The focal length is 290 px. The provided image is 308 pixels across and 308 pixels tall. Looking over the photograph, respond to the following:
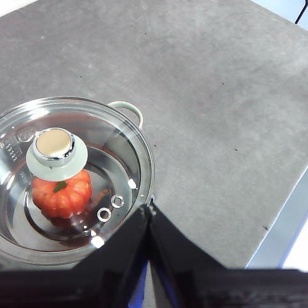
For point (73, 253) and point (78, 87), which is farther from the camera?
point (78, 87)

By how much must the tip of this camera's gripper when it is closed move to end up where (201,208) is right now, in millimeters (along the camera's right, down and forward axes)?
(85, 68, 380)

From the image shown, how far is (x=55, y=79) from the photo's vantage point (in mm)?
634

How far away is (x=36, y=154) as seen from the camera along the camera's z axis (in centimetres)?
32.4

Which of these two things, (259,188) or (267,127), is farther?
(267,127)

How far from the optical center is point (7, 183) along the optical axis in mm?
413

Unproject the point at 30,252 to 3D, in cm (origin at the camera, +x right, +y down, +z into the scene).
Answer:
(-13.6, 10.9, 32.0)

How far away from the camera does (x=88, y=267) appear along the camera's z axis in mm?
77

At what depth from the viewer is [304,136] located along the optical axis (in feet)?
2.046

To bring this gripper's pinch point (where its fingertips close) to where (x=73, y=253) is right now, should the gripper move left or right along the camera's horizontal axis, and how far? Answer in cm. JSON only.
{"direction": "left", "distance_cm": 8.7}

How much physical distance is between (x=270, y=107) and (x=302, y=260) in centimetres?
33.1

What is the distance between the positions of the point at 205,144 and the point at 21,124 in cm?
34.0

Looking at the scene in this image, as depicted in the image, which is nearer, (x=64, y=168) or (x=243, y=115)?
(x=64, y=168)

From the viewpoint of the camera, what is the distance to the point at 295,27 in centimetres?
82.9

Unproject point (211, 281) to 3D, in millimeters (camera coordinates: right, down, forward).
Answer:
(11, 23, 54)

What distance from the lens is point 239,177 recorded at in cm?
55.4

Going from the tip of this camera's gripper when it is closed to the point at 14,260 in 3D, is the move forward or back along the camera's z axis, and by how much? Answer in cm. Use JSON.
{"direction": "forward", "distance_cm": 18.8}

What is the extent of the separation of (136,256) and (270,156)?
55.1 centimetres

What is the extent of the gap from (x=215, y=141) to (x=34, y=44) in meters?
0.479

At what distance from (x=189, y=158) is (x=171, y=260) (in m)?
0.487

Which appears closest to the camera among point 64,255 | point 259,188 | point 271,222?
point 64,255

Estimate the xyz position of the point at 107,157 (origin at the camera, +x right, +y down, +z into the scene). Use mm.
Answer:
(-77, 5, 479)

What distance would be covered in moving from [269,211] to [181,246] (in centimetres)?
47.7

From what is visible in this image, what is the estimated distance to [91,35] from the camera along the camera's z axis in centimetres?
72.9

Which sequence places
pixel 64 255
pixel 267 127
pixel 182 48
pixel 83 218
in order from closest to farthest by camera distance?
pixel 64 255
pixel 83 218
pixel 267 127
pixel 182 48

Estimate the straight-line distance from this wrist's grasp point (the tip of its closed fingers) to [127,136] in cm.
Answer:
30.1

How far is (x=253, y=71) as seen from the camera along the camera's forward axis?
0.715m
